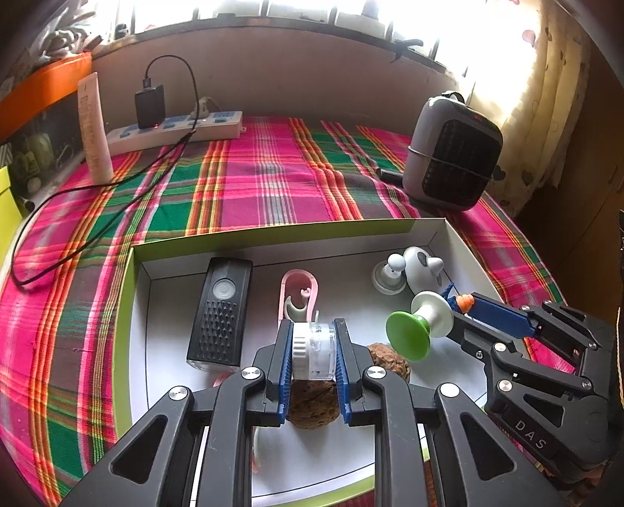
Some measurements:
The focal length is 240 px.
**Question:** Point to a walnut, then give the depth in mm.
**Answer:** (312, 406), 92 mm

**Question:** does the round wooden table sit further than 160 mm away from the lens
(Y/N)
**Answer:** not visible

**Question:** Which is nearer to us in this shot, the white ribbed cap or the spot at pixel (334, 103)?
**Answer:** the white ribbed cap

